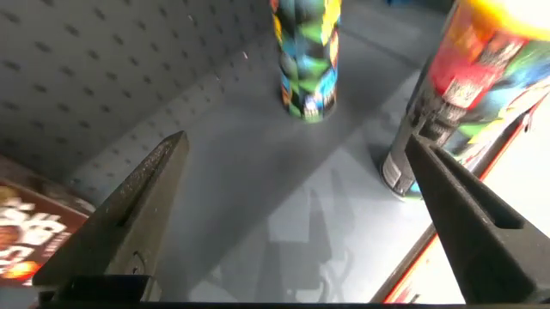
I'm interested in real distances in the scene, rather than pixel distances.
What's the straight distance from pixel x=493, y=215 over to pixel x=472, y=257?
0.5 in

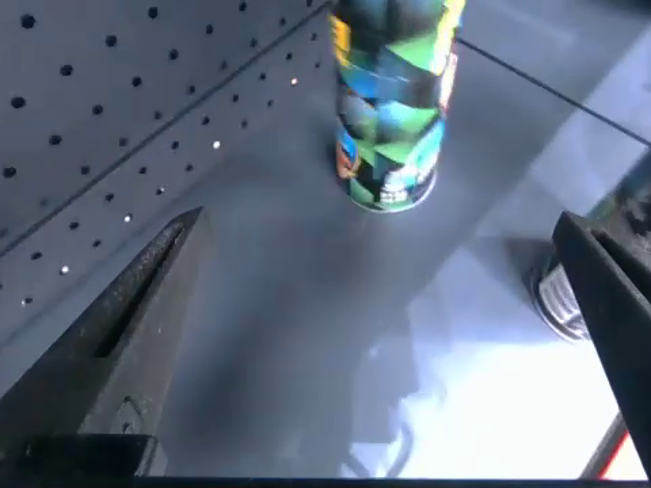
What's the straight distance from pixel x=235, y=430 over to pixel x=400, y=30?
8.1 in

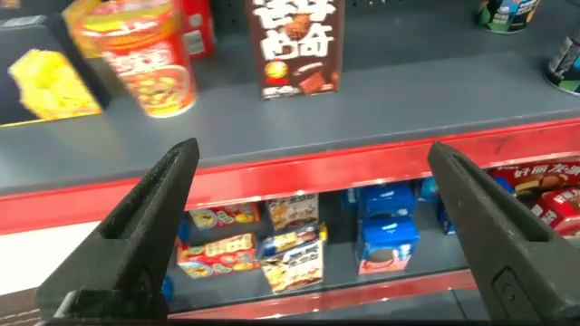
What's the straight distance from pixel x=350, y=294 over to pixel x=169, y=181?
24.7 in

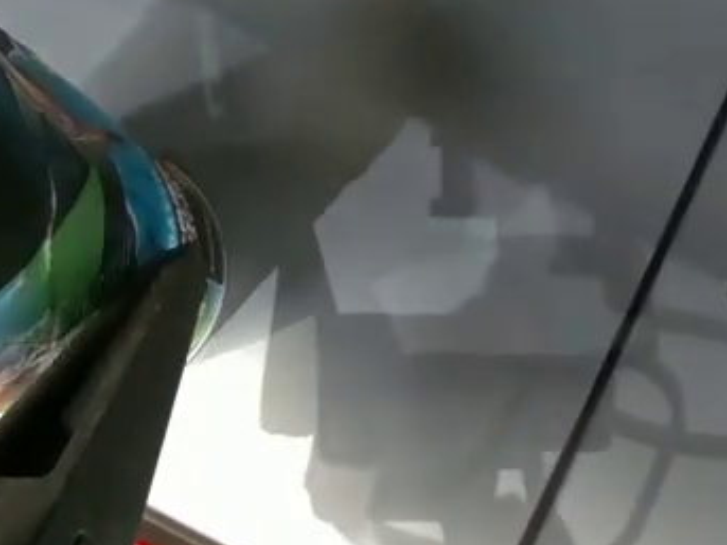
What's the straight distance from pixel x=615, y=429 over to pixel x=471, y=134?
3.5 in

